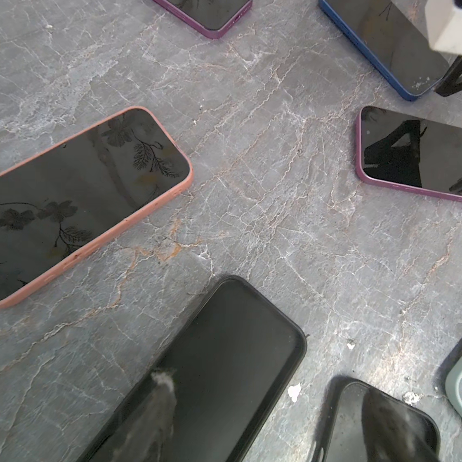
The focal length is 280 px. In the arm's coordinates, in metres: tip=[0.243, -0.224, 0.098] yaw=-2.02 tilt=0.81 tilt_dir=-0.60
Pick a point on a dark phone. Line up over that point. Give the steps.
Dark phone: at (227, 361)
Where the gripper would land: (244, 373)
Offset right in the picture ≈ -0.010 m
Offset up in the picture ≈ 0.007 m
Picture right, in the arm's axes = (cos(yaw), sin(yaw)) = (cos(-2.02), sin(-2.02)) = (-0.434, -0.901)
Picture up, in the arm's axes = (-sin(yaw), cos(yaw)) = (0.901, -0.434)
Move = offset right × picture right + offset up × picture up = -0.010 × (-0.434, -0.901) + 0.007 × (0.901, -0.434) = (0.011, 0.006) m
Goal = tip + move = (0.243, -0.224) + (0.011, 0.006) = (0.254, -0.218) m
Length of the move = √(0.011² + 0.006²) = 0.013 m
Lined up already (within 0.02 m)? 0.013 < 0.02, so yes
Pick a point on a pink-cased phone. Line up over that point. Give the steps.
Pink-cased phone: at (60, 206)
Where the gripper would land: (244, 373)
Offset right in the picture ≈ -0.124 m
Offset up in the picture ≈ 0.098 m
Picture right, in the arm's axes = (cos(yaw), sin(yaw)) = (cos(-2.02), sin(-2.02)) = (-0.434, -0.901)
Picture up, in the arm's axes = (-sin(yaw), cos(yaw)) = (0.901, -0.434)
Move = offset right × picture right + offset up × picture up = -0.124 × (-0.434, -0.901) + 0.098 × (0.901, -0.434) = (0.142, 0.069) m
Goal = tip + move = (0.243, -0.224) + (0.142, 0.069) = (0.385, -0.155) m
Length of the move = √(0.142² + 0.069²) = 0.158 m
Lined up already (within 0.02 m)? 0.158 ≥ 0.02, so no
